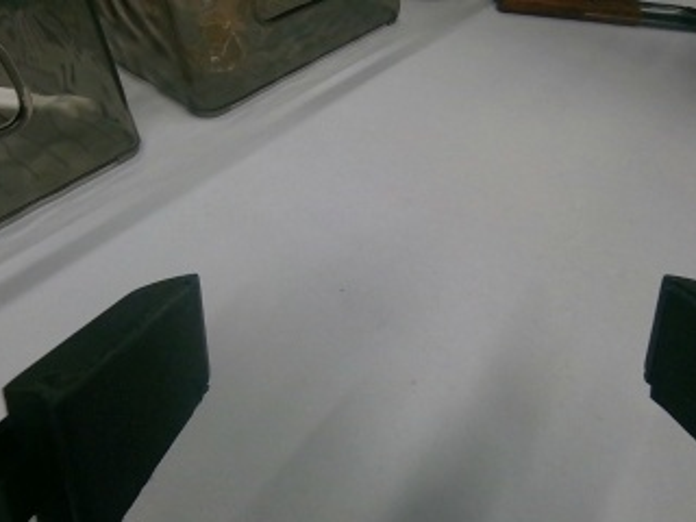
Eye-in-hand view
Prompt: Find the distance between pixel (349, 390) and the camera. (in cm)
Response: In camera coordinates, pixel (349, 390) has a depth of 14.2 centimetres.

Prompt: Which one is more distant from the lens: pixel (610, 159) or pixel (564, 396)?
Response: As for pixel (610, 159) and pixel (564, 396), the farther away is pixel (610, 159).

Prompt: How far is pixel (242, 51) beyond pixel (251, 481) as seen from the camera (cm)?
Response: Relative to pixel (251, 481), pixel (242, 51) is further back by 8.2 centimetres.

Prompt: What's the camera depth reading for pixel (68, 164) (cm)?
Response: The camera sees pixel (68, 164) at a depth of 18.0 centimetres.

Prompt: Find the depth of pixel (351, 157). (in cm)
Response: The range from the camera to pixel (351, 157) is 20.7 centimetres.

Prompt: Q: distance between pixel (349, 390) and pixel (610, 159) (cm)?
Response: The estimated distance from pixel (610, 159) to pixel (349, 390) is 17.0 centimetres.

